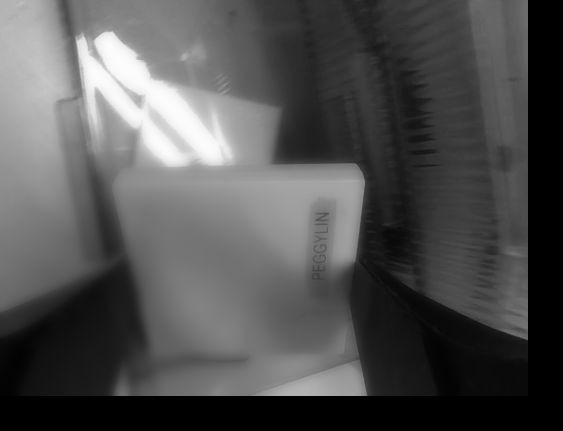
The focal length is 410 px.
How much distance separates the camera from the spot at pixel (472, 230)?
13.1 cm.

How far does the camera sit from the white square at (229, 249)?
13.0 cm.

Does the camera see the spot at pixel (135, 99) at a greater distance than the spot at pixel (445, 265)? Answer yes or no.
Yes.

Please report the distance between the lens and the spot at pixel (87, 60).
21.4 cm.

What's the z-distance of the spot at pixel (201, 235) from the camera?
12.8 cm.

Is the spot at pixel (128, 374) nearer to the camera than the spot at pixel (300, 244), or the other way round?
The spot at pixel (300, 244).

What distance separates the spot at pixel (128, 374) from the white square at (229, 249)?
14.6 cm.

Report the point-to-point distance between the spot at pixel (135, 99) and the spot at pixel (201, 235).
12.7 cm.

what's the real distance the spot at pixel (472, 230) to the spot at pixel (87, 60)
19.9 cm.

